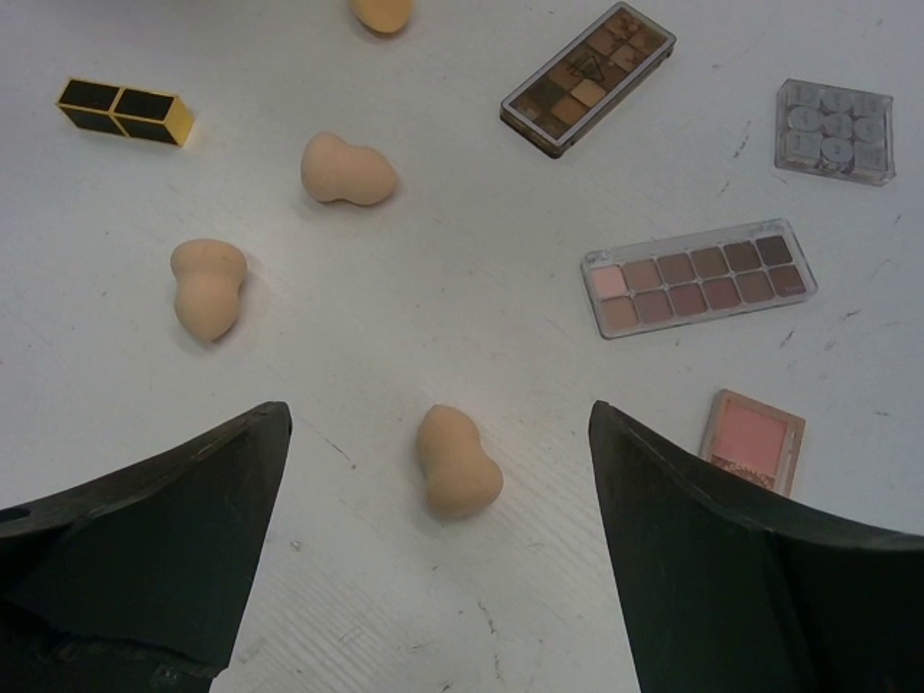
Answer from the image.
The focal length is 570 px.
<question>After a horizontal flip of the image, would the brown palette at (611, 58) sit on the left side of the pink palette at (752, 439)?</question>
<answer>No</answer>
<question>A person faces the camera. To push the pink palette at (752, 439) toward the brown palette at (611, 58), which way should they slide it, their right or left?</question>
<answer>Right</answer>
